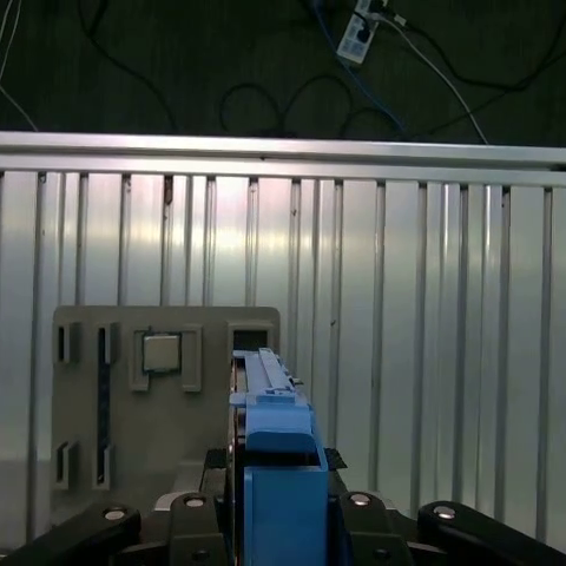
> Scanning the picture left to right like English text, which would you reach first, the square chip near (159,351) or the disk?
the square chip
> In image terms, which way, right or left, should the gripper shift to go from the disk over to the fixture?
left
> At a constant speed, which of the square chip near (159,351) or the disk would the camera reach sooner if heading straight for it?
the disk
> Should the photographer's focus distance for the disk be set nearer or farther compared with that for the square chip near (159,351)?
nearer
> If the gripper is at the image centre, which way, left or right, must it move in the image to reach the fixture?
left
